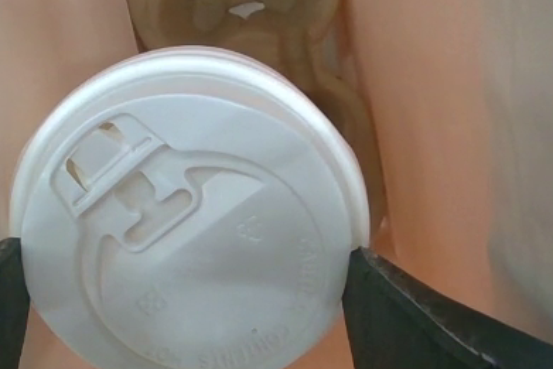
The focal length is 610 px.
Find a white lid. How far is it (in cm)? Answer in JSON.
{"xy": [191, 204], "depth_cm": 13.9}
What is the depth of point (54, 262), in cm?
14.1
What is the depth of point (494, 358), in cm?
7.9
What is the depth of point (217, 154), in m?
0.134
